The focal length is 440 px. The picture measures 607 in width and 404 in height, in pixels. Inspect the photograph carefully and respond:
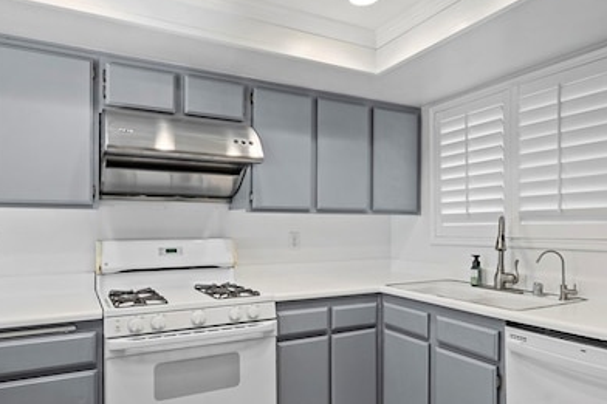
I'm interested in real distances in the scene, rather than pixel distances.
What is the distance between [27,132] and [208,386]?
1469mm

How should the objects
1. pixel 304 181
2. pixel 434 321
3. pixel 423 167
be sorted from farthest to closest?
pixel 423 167
pixel 304 181
pixel 434 321

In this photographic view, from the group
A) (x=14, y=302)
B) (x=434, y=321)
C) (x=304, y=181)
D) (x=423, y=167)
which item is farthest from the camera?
(x=423, y=167)

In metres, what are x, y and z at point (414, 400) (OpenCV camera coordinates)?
(0.59, 1.07, 2.35)

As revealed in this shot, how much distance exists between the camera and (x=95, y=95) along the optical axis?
2232 millimetres

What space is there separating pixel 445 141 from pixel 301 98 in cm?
108

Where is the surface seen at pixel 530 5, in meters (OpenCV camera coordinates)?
(0.90, -0.78, 1.86)

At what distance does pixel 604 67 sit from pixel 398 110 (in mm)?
1268

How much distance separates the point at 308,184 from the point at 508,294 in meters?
1.31

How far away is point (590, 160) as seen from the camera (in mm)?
2295

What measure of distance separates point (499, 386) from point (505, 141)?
145 cm

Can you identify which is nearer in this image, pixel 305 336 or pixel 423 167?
pixel 305 336

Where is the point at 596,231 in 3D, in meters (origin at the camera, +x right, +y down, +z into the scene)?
(1.45, 0.15, 2.26)

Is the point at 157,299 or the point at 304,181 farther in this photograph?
the point at 304,181

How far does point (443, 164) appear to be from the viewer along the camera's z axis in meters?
3.17

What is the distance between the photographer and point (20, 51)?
2.06 metres

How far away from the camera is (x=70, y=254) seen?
2.35 metres

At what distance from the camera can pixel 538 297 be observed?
2341 millimetres

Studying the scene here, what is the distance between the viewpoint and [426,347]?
7.51ft

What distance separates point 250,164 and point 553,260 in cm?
176

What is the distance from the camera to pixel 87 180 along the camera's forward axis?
2.18 meters

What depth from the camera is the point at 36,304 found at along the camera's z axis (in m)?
1.90

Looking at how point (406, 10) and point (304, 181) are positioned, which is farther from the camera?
point (304, 181)
